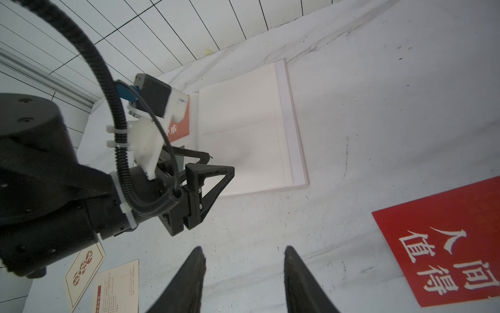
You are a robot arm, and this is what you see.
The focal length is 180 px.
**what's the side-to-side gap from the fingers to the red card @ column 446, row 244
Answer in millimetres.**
Right: 218 millimetres

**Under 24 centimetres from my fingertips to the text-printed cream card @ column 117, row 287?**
No

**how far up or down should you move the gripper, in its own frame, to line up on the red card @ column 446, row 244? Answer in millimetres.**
Down: 74 millimetres

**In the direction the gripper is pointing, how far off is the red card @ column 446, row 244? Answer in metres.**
0.068 metres

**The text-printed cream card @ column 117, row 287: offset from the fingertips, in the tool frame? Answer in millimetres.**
Left: 259 millimetres, down: 299 millimetres, forward: 145 millimetres

